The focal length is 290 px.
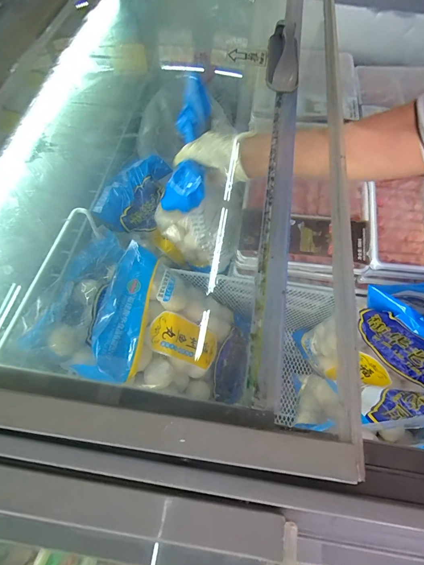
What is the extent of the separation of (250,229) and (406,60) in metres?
0.603

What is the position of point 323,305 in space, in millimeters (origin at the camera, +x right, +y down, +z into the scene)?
(218, 45, 575)

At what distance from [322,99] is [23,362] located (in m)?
0.696

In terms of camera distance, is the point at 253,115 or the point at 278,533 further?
the point at 253,115

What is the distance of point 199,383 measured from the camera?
1.765ft

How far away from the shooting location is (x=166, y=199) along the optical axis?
44.7 centimetres

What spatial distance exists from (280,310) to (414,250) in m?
0.348

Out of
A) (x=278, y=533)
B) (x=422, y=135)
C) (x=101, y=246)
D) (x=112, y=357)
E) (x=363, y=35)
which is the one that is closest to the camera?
(x=278, y=533)

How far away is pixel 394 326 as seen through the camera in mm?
400

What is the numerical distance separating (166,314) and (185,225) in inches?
6.18

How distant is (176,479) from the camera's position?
0.177 m

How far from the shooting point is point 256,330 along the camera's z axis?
0.763 feet

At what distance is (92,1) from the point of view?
1.577 feet

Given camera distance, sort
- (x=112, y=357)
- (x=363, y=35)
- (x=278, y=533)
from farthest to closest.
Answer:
(x=363, y=35) > (x=112, y=357) > (x=278, y=533)

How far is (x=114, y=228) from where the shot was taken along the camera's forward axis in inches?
23.06

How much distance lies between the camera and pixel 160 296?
1.647ft

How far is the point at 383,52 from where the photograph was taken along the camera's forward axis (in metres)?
0.659

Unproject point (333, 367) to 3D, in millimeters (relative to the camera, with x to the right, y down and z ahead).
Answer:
(219, 153, 530)

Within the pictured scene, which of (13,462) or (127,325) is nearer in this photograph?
(13,462)

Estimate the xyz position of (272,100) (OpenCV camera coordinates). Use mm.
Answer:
(124, -374, 598)

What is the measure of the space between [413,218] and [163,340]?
0.452m

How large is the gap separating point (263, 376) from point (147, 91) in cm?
68.3

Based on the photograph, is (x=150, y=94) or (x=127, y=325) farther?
(x=150, y=94)
